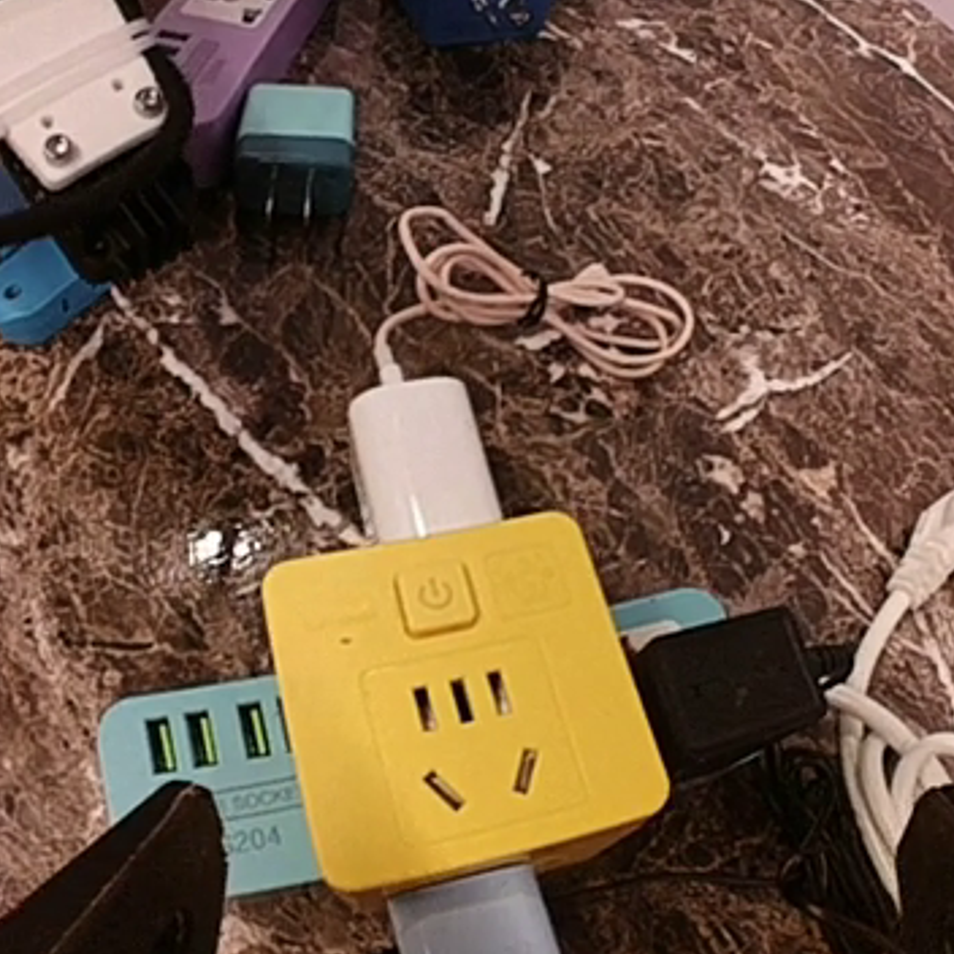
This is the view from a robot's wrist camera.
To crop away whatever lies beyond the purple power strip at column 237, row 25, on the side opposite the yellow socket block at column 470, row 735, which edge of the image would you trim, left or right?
left
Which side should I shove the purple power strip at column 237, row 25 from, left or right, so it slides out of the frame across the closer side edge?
right
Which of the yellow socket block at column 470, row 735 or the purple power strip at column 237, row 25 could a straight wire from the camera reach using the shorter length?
the yellow socket block
